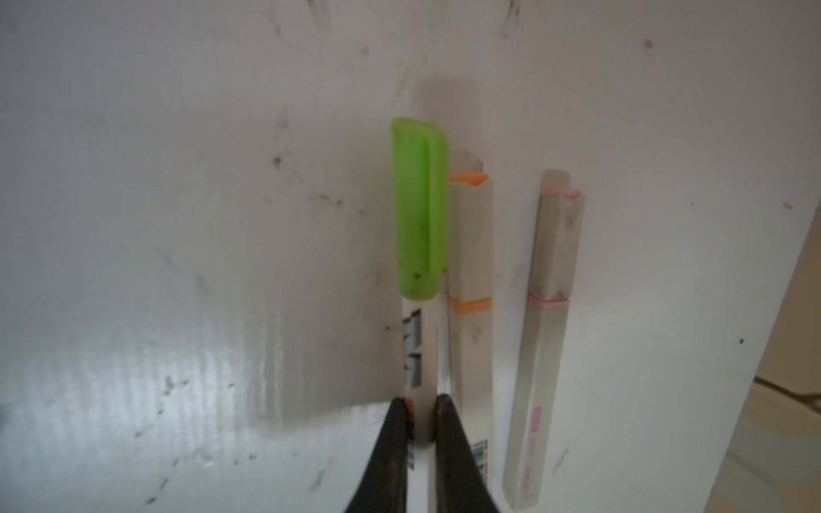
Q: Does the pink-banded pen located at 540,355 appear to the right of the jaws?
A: yes
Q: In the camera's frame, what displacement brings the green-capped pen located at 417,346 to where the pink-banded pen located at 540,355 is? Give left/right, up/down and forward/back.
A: right 0.048 m, down 0.013 m, forward 0.032 m
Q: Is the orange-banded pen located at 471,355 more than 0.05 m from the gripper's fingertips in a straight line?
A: no
